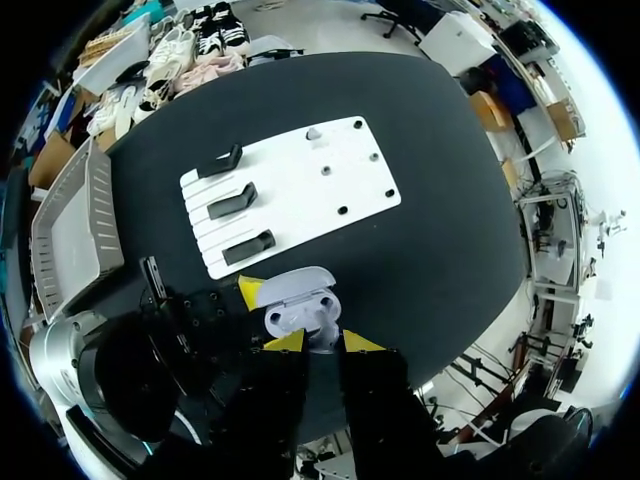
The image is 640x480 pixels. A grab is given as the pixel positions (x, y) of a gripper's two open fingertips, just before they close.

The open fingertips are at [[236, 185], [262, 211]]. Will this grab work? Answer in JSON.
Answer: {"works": true}

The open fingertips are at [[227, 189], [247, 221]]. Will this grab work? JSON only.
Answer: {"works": true}

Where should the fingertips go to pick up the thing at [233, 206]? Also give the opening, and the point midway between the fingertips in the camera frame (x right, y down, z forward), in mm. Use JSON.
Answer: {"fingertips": [[230, 191], [240, 220]], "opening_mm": 42, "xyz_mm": [-115, -58, 252]}

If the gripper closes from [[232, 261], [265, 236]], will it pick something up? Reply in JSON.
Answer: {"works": false, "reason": "too_narrow"}

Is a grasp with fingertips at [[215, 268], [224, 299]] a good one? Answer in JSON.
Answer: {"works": false, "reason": "misses"}

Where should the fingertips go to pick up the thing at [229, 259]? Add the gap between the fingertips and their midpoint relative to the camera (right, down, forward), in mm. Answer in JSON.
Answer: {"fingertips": [[244, 232], [257, 263]], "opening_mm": 42, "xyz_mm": [-94, -4, 258]}

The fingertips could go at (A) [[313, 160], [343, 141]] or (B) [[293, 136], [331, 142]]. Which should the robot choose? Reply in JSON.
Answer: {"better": "B", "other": "misses"}

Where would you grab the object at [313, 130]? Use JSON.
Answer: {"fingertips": [[290, 142], [332, 137]]}

